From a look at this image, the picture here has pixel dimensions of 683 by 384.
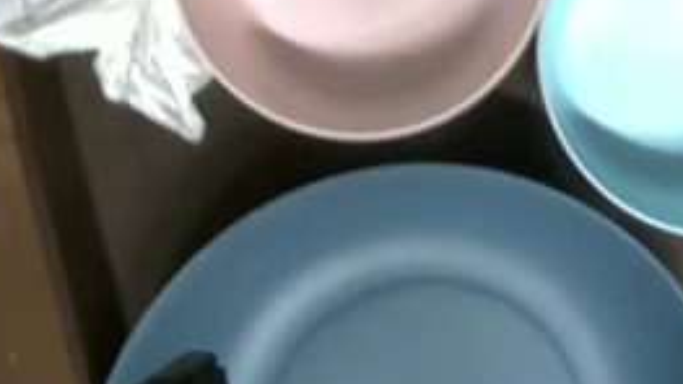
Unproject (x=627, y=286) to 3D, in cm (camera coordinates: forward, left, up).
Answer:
(27.6, -9.6, -3.2)

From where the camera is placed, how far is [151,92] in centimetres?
31.2

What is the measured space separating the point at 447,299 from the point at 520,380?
4.0cm

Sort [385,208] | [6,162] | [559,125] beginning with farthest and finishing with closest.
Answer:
[6,162]
[385,208]
[559,125]

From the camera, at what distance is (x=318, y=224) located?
28.5 cm

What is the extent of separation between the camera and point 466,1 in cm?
30.5

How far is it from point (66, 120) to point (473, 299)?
161 mm

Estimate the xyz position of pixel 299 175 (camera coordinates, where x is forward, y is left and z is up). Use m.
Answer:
(0.319, 0.014, 0.007)

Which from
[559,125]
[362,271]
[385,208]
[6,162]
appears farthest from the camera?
[6,162]

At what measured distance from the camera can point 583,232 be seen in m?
0.27

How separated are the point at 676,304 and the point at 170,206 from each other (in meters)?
0.18

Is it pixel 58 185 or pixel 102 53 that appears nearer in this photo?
pixel 102 53

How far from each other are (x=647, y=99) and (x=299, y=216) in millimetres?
135

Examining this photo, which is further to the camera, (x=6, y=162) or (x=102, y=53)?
(x=6, y=162)

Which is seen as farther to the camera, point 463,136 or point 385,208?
point 463,136

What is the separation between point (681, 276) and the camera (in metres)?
0.30

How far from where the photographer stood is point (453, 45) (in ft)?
0.99

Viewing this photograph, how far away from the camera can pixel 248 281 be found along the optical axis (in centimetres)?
29.4

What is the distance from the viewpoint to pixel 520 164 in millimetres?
309

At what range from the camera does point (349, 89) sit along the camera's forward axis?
0.30 meters

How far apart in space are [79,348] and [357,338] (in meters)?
0.10

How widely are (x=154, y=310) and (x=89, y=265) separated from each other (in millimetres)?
62

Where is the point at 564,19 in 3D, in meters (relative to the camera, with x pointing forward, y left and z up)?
(0.298, -0.082, 0.063)
